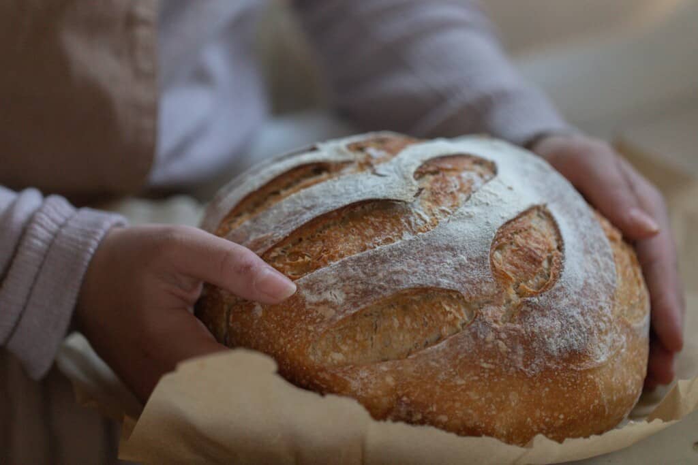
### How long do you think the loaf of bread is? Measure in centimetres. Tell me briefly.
Around 22.2 centimetres, longest side.

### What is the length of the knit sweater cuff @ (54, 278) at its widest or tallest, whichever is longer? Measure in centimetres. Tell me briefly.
I'd say 8.8 centimetres.

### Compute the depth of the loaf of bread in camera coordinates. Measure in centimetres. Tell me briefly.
About 47.3 centimetres from the camera.

